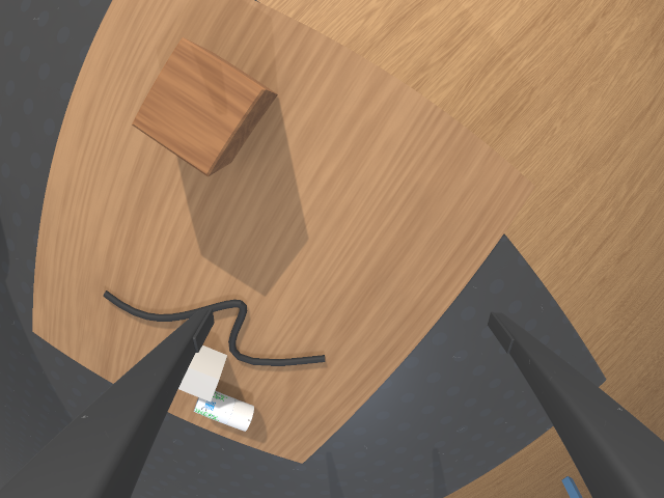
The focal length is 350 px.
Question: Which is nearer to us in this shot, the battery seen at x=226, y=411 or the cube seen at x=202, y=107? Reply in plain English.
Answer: When the battery seen at x=226, y=411 and the cube seen at x=202, y=107 are compared by distance to the camera, the closer is the cube.

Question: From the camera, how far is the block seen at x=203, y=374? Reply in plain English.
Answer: From the lens, the block seen at x=203, y=374 is about 239mm away.

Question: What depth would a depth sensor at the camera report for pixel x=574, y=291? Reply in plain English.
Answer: Pixel x=574, y=291 has a depth from the camera of 1002mm.

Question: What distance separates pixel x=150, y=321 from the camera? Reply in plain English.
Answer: Pixel x=150, y=321 is at a depth of 255mm.

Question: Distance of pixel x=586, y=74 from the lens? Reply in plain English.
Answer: In camera coordinates, pixel x=586, y=74 has a depth of 724mm.

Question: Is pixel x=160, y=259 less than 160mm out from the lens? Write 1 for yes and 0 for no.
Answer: 0

